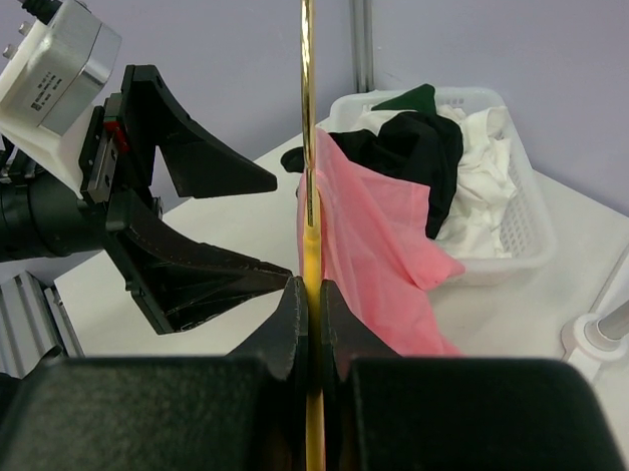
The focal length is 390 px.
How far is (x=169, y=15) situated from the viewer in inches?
21.50

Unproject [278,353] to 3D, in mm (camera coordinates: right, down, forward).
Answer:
(-7, 24, 79)

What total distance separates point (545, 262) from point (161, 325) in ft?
1.253

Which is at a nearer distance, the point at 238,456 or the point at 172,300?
the point at 238,456

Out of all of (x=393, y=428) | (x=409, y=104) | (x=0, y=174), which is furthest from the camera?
(x=409, y=104)

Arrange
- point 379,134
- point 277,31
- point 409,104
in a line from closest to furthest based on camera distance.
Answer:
1. point 379,134
2. point 409,104
3. point 277,31

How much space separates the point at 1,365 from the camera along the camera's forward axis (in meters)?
0.527

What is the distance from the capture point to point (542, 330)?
1.528 feet

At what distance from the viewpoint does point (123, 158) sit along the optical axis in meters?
0.223

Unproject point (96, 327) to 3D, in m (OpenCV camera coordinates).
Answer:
(-0.303, 0.128, 0.546)

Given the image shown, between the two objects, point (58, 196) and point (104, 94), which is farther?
point (104, 94)

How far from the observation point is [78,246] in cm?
22.1

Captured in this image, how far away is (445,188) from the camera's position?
0.457m

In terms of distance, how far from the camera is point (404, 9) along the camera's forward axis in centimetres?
66.4

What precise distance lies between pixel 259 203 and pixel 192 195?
1.164 feet

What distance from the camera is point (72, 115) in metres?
0.162

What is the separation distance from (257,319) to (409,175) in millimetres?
268

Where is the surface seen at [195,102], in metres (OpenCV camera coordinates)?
(-0.197, -0.219, 0.649)

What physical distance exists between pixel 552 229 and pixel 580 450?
0.473 meters

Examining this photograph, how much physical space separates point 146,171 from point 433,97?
1.513 feet

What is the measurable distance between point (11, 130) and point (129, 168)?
0.074m

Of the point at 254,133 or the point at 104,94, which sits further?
the point at 254,133

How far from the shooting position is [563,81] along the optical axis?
1.717 feet
